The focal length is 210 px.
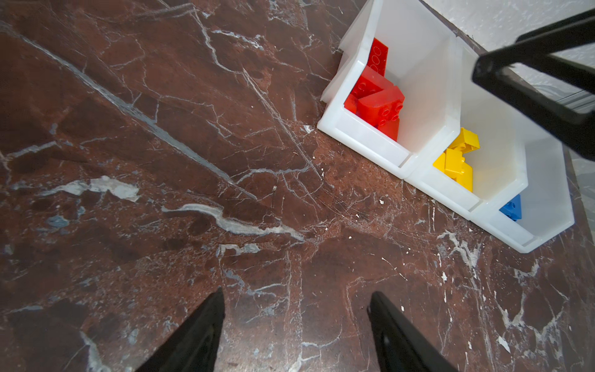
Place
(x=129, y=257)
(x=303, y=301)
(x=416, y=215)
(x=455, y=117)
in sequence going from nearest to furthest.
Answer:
(x=129, y=257)
(x=303, y=301)
(x=455, y=117)
(x=416, y=215)

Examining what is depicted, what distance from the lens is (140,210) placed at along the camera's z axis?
0.536ft

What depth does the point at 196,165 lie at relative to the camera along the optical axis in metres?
0.187

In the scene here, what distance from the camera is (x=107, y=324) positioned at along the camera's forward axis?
14.2 cm

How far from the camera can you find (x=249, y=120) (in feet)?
0.710

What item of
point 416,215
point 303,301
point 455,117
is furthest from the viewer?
point 416,215

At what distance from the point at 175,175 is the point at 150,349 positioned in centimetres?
12.0

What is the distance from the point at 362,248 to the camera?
0.769 feet

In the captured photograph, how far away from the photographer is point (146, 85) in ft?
0.609

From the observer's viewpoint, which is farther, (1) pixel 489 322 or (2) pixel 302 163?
(1) pixel 489 322

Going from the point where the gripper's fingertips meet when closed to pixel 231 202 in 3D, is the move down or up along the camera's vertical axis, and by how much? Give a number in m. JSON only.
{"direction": "up", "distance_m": 0.036}

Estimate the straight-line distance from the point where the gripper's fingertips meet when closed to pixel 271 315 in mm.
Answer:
107

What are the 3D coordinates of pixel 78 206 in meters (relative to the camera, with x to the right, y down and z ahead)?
(-0.157, 0.015, 0.150)

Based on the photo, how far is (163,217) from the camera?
168 mm

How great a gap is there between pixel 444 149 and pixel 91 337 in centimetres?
32.5

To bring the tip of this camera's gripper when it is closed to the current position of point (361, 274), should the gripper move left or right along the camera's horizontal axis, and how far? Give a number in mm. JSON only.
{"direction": "right", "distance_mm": 71}

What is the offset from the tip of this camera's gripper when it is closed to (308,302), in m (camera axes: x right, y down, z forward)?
(0.012, 0.053, 0.104)

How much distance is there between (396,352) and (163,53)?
265mm

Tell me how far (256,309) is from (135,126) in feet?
0.579

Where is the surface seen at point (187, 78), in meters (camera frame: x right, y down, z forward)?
(-0.105, -0.095, 0.201)

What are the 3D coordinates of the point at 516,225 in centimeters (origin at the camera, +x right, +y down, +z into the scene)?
(28.4, 4.9, 27.0)

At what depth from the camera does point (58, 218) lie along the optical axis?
0.145 meters

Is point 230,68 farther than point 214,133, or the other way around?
point 230,68

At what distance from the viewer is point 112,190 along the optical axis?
0.160 metres

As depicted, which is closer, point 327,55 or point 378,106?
point 378,106

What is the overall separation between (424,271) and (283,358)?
0.194 metres

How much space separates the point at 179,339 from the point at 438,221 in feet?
1.066
